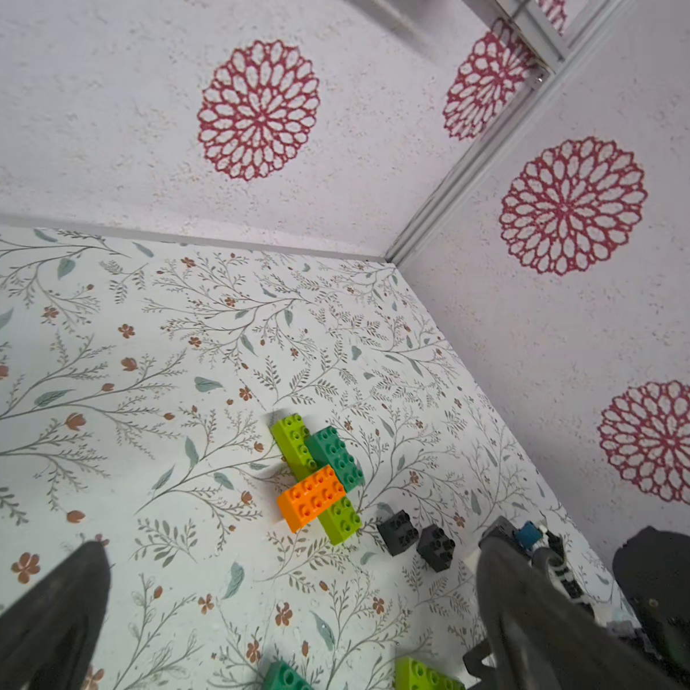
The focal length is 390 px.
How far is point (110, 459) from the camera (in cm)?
32.9
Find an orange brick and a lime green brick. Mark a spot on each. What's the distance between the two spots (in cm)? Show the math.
Orange brick: pixel (307, 499), depth ≈ 35.6 cm
Lime green brick: pixel (288, 429), depth ≈ 41.5 cm
Gap across the image ≈ 5.2 cm
Depth gap = 41.5 − 35.6 = 5.9 cm
Total distance = √(gap across the image² + depth gap²) = √(5.2² + 5.9²) = 7.9 cm
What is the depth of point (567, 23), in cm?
60.5
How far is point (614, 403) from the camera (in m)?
0.62
